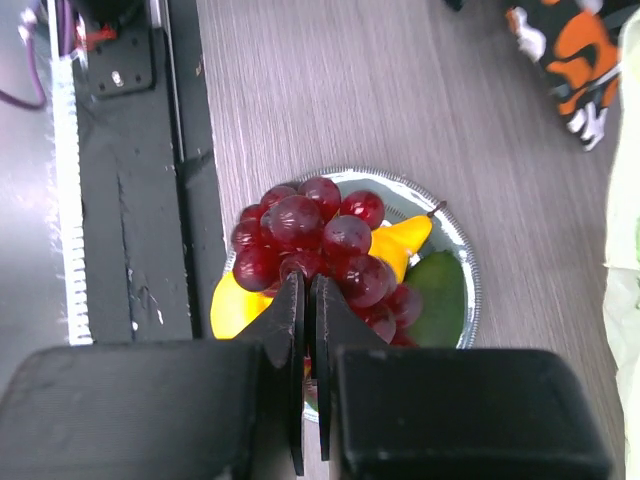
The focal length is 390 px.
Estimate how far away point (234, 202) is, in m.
0.375
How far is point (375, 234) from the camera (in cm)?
29.8
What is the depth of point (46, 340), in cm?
38.5
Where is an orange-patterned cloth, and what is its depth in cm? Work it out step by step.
Position in the image: (565, 39)
Endpoints: (546, 77), (610, 39)
Span in pixels = sqrt((610 - 546)**2 + (77 - 39)**2) = 74 px
True span ~ 5.0 cm
Depth = focal length * true span / span in pixels = 390 * 5.0 / 74 = 26.4 cm
